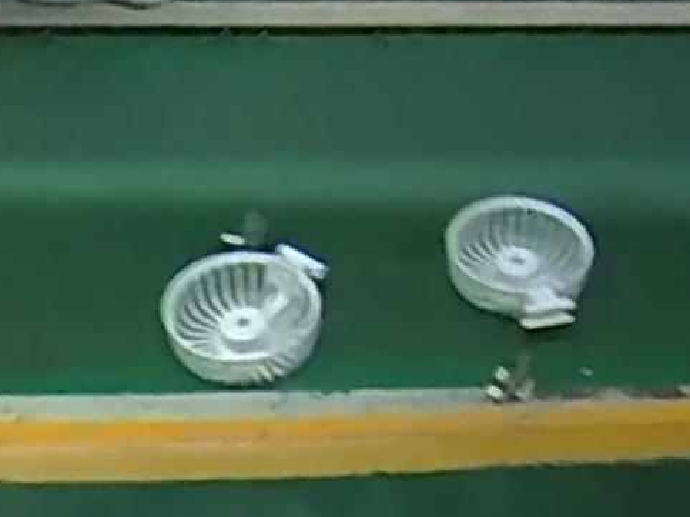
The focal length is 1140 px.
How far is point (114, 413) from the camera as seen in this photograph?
0.65 m

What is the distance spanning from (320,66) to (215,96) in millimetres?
154

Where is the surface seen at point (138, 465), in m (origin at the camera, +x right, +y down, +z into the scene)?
(-0.110, 0.111, 0.620)

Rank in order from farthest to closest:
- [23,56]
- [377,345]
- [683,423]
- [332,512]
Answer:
[23,56] → [377,345] → [683,423] → [332,512]

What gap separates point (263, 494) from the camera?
24.10 inches

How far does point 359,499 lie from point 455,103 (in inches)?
26.49

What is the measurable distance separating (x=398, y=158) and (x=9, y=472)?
0.78 metres

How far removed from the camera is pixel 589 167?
40.43 inches

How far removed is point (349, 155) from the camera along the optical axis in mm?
1328

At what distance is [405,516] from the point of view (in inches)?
23.07

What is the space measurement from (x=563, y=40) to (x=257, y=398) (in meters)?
0.55

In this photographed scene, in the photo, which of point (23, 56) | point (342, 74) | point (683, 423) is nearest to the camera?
point (683, 423)

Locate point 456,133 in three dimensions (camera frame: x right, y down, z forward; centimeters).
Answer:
(12.0, -13.5, 122.7)

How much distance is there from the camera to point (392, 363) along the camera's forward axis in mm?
842

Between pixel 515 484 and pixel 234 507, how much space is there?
14.8 centimetres

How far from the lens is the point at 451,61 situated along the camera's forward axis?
45.62 inches

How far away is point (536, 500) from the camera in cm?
60.0

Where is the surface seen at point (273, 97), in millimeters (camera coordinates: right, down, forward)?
(-81, -182, 1302)

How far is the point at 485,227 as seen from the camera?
0.70m

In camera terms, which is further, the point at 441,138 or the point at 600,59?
the point at 441,138

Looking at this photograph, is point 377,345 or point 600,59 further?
point 600,59

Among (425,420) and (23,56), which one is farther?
(23,56)

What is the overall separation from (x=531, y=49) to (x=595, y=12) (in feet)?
0.24
